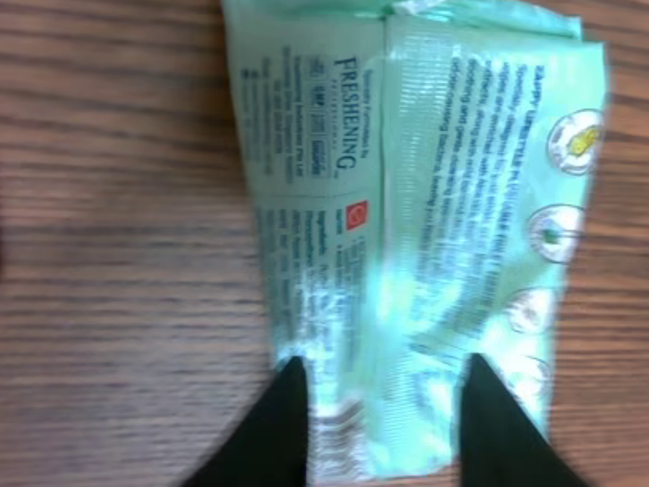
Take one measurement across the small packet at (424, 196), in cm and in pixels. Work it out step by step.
Real size ≈ 6.7 cm
Edges: (256, 216), (590, 177)
Size in pixels = √((590 − 256)² + (216 − 177)²) = 336 px
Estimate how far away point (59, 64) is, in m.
0.11
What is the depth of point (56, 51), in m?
0.11
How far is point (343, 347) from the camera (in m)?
0.11
